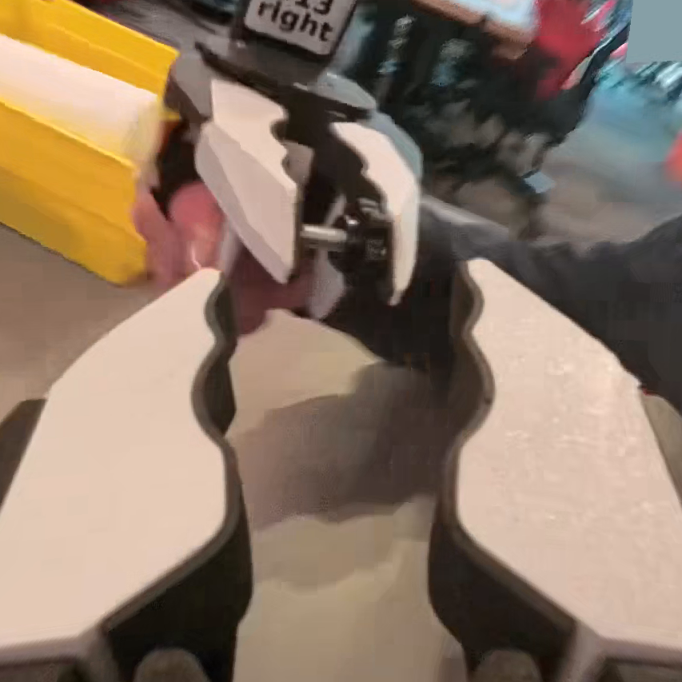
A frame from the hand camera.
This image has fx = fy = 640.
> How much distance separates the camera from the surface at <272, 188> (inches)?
Approximately 7 in.
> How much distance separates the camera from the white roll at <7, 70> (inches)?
Approximately 17 in.
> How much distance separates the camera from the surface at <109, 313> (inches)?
Approximately 17 in.
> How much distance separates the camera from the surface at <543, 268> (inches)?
Approximately 16 in.
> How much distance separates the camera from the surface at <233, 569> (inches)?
Approximately 3 in.
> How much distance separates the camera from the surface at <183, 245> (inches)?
Approximately 8 in.
